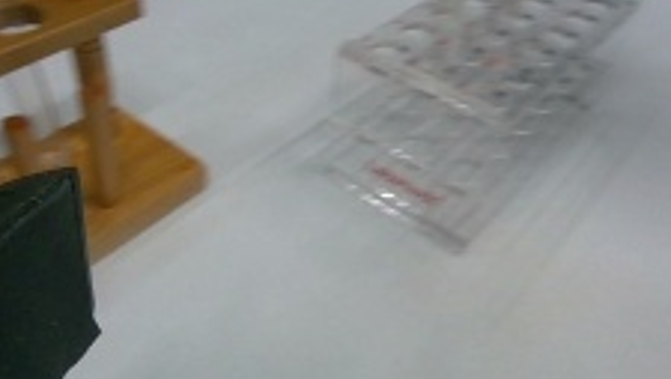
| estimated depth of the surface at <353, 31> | 42.6cm |
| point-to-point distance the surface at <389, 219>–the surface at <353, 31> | 17.3cm |
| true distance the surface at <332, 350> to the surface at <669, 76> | 31.1cm |
